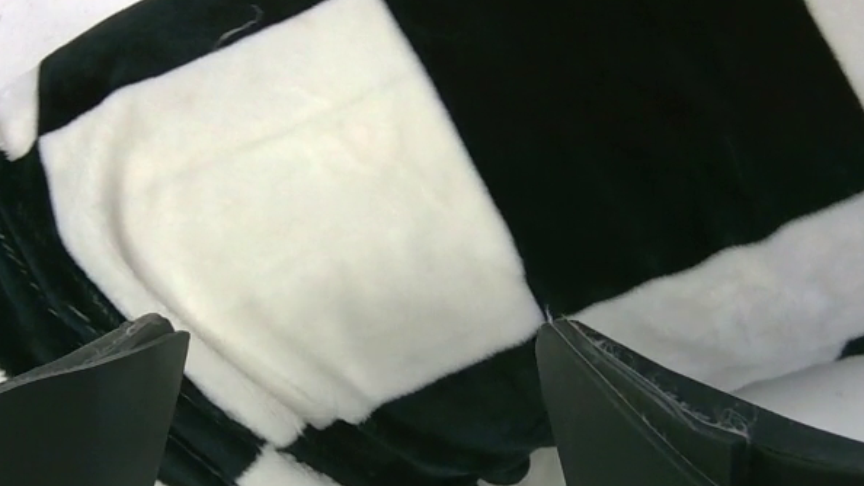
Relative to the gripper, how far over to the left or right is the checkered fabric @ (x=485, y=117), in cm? Right: 4 cm.
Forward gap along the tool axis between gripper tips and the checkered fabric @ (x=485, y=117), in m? 0.10 m.
